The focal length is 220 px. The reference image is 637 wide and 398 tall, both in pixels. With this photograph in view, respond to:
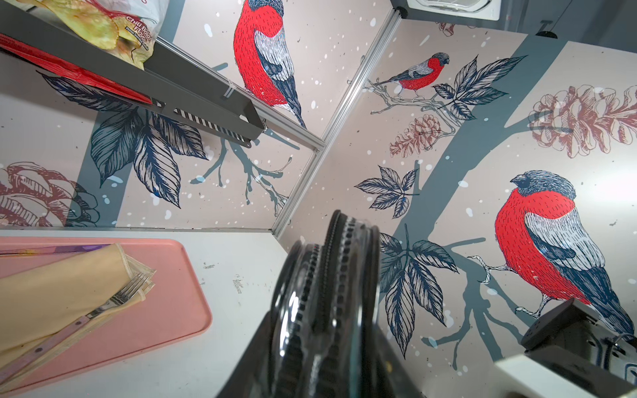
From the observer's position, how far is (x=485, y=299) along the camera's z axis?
589 mm

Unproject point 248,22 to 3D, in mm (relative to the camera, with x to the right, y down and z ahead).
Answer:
(-171, -402, 558)

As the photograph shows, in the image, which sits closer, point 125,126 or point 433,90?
point 125,126

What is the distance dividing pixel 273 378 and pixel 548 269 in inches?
28.84

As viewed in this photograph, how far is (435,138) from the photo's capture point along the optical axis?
70.1 cm

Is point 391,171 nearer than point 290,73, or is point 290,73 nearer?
point 290,73

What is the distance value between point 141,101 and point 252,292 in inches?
18.95

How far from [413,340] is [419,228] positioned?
316 mm

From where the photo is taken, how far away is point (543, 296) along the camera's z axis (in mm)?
529

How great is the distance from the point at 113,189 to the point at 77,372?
1.210 feet

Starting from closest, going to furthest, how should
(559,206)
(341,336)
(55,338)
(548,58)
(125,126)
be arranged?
1. (341,336)
2. (55,338)
3. (125,126)
4. (559,206)
5. (548,58)

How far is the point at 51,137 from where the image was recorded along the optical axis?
16.82 inches

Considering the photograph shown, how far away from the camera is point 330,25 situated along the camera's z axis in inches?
27.78

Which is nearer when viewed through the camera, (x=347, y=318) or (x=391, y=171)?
(x=347, y=318)

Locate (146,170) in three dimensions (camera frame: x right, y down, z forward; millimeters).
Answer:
(-433, -57, 567)

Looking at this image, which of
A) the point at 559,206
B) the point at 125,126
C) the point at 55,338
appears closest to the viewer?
the point at 55,338

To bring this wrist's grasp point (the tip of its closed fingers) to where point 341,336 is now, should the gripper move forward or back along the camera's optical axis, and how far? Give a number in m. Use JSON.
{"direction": "back", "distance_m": 0.018}

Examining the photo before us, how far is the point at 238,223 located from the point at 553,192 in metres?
0.942

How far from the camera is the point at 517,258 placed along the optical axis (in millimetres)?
561

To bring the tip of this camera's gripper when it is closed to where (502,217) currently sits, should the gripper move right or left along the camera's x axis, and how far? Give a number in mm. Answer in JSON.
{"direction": "right", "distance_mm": 485}

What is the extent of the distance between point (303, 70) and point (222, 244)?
585 millimetres

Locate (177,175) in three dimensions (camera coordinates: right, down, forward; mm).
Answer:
(-390, -51, 628)

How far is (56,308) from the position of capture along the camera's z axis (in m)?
0.347

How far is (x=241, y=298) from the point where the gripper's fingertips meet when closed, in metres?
0.558

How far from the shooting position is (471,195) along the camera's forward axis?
2.064ft

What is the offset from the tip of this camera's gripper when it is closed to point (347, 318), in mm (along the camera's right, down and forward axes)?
(11, -9, -16)

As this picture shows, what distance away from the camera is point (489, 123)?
0.623 m
